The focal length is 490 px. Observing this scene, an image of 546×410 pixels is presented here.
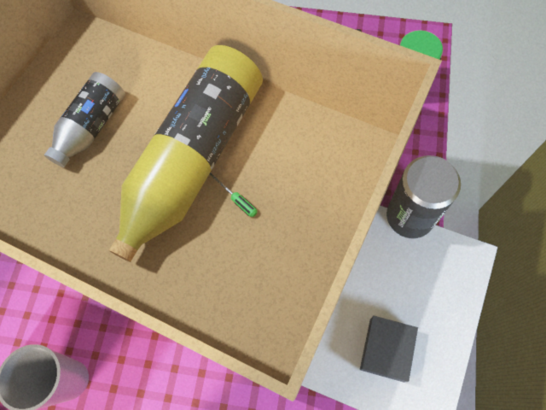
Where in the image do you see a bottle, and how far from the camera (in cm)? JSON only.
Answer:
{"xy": [185, 148], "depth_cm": 61.8}

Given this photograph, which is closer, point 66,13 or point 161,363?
point 161,363

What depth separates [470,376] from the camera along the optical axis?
1294mm

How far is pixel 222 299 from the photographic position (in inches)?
24.87

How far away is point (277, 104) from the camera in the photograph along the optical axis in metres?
0.73

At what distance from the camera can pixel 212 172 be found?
2.292 ft

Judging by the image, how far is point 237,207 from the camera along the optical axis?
0.68m

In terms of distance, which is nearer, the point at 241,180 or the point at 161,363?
the point at 161,363

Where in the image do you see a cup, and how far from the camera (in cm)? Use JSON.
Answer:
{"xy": [38, 378], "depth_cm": 58.2}

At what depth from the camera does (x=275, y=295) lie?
63.0 centimetres

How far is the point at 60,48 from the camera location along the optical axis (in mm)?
794

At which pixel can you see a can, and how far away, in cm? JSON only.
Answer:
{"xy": [422, 196], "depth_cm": 54.0}

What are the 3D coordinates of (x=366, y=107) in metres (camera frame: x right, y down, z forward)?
(0.132, -0.138, 0.681)

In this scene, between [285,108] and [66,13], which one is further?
[66,13]

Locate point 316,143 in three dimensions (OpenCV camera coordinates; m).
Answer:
(0.064, -0.089, 0.707)

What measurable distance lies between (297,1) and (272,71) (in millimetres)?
1222

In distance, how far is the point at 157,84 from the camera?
75.9cm

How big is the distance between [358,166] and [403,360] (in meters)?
0.27

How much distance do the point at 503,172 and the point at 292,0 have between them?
0.97 metres

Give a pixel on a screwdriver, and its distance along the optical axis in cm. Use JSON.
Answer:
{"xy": [239, 200], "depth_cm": 66.6}

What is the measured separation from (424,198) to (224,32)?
0.36m
